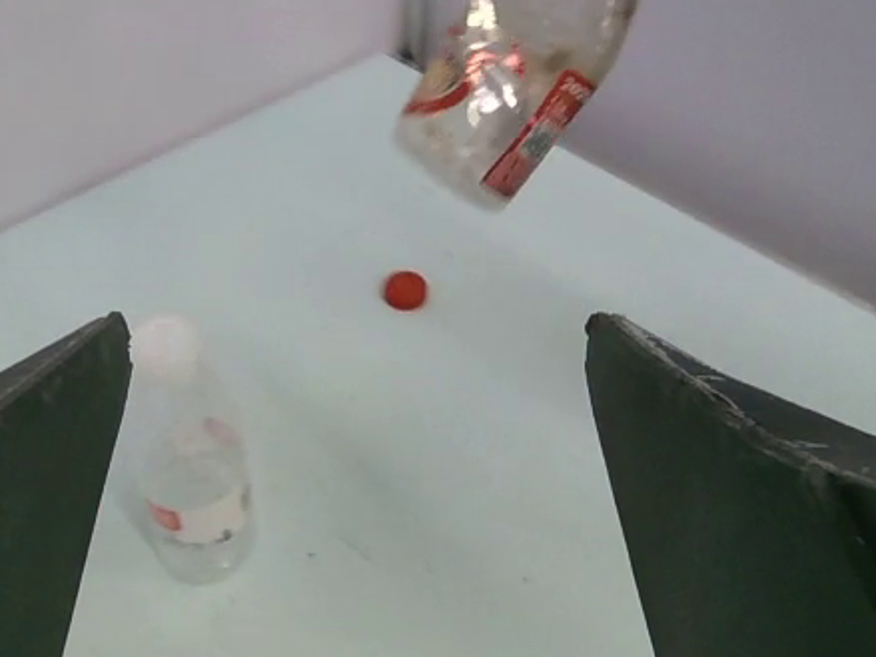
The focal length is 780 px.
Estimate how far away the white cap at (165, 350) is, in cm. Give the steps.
True size ≈ 3.2 cm
Opposite edges: (165, 316), (165, 380)
Size in the image = 380 - 316 = 64 px
Depth = focal length · true size / size in the image = 780 · 3.2 / 64 = 39.0 cm
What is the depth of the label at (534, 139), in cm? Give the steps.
True size ≈ 5.5 cm
Opposite edges: (495, 192), (583, 75)
Size in the image = √((583 - 495)² + (192 - 75)²) = 146 px
Depth = focal length · true size / size in the image = 780 · 5.5 / 146 = 29.4 cm
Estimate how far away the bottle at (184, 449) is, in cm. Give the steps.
True size ≈ 5.6 cm
Opposite edges: (144, 454), (243, 442)
Size in the image = √((243 - 144)² + (454 - 442)²) = 100 px
Depth = focal length · true size / size in the image = 780 · 5.6 / 100 = 43.7 cm
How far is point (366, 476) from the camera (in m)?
0.58
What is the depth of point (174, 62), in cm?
81.5
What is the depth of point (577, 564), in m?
0.54
